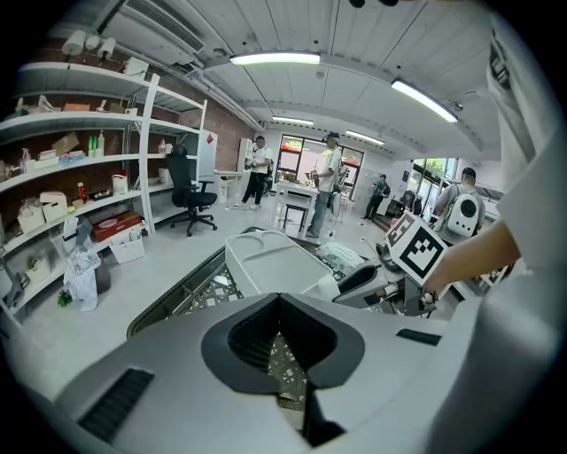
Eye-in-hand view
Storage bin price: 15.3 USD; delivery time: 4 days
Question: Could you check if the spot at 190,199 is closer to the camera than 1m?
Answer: no

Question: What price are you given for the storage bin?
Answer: 15.3 USD

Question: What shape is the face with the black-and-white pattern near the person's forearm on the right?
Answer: Square

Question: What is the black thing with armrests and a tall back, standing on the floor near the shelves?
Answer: An office chair

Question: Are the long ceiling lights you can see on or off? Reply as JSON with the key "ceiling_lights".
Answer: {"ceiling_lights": "on"}

